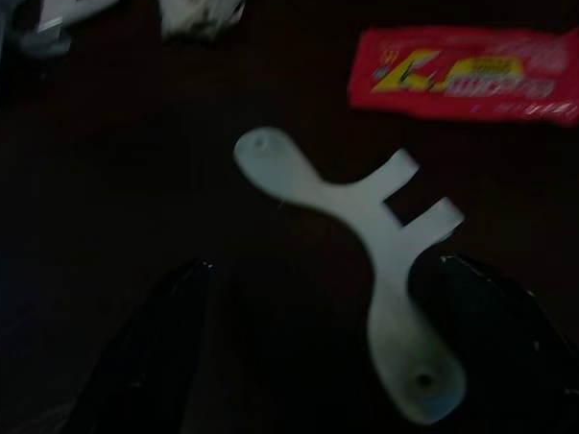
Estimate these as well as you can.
Find the distance between the surface at [268, 330] and the camera. 11.4 cm
How far away from the viewer does the surface at [405, 174] sit? 13.4 cm
Let me know the depth of the surface at [470, 211]. 12.4 cm
Using depth, how far is the surface at [308, 241] from the surface at [291, 143]? 4.0 cm
Along the viewing direction, how far away is the surface at [390, 178]? 13.4 cm
Give me the direct distance from the surface at [268, 330] to the surface at [390, 178]. 6.5 cm
